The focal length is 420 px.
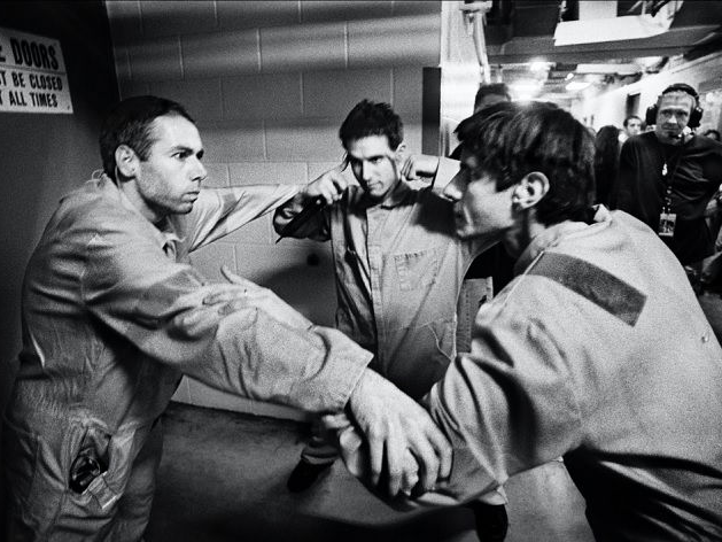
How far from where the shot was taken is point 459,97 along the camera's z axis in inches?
133

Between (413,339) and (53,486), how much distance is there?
1466 mm

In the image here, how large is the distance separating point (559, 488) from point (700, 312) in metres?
1.66

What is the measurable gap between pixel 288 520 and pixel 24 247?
1867mm

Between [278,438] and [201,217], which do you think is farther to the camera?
[278,438]

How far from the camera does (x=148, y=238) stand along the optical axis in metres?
1.16

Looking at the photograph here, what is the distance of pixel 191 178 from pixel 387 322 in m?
1.08

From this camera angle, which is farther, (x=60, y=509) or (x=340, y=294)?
(x=340, y=294)

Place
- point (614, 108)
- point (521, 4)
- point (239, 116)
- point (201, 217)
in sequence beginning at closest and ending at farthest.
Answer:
point (201, 217) < point (239, 116) < point (521, 4) < point (614, 108)

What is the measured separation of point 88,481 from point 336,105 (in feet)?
6.65

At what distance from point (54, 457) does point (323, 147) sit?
188cm

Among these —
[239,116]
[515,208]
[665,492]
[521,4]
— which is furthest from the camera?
[521,4]

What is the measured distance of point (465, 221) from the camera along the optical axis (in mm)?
1392

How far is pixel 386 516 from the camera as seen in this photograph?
2.12m

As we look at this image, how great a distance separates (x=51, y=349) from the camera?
1270 mm

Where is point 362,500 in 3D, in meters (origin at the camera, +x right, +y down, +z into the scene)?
(0.00, 1.22, 2.24)

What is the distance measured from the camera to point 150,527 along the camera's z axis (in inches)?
80.6

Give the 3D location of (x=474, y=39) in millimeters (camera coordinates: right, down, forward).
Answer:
(1184, -2414, 4421)

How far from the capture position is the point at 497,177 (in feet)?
4.11

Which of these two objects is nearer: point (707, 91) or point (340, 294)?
point (340, 294)

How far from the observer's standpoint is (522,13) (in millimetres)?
6042

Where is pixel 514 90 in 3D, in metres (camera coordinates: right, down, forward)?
(6.05, -7.12, 16.71)

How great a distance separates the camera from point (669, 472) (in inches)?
35.3
